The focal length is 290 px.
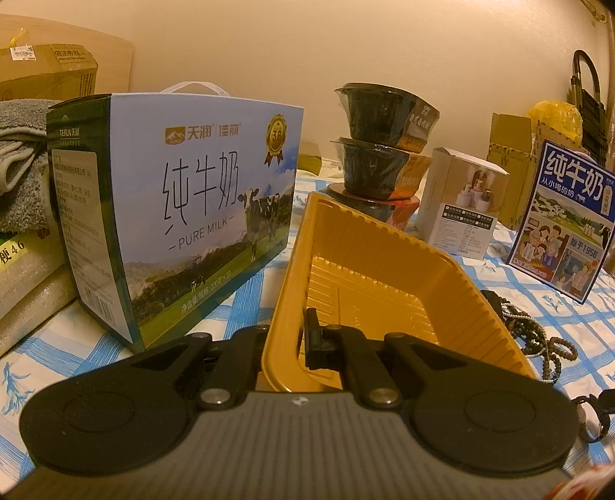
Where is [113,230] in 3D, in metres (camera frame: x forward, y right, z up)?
(0.145, -0.112, 0.008)

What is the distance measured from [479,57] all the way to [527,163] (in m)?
0.682

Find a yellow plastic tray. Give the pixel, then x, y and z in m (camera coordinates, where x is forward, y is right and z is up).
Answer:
(384, 269), at (0.330, 0.101, -0.031)

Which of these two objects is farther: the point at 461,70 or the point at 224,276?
the point at 461,70

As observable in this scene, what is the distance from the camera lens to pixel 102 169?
132 millimetres

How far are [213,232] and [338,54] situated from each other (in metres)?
1.124

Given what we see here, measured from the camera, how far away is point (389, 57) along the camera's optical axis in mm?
1005

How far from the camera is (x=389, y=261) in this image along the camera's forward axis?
0.327m

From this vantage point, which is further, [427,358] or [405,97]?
[405,97]

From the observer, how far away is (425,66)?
3.315 feet

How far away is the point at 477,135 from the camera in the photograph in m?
1.136

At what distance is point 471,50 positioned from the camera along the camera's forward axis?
0.939 m

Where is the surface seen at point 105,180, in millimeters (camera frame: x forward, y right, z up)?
(133, -111, 36)

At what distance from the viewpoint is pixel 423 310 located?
312mm

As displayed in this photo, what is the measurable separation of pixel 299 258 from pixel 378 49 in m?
1.217

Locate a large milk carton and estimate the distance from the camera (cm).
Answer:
(185,215), 20.1 cm

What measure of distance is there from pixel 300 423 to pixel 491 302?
359 mm

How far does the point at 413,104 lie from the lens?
1.178 feet

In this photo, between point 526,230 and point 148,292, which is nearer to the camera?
point 148,292
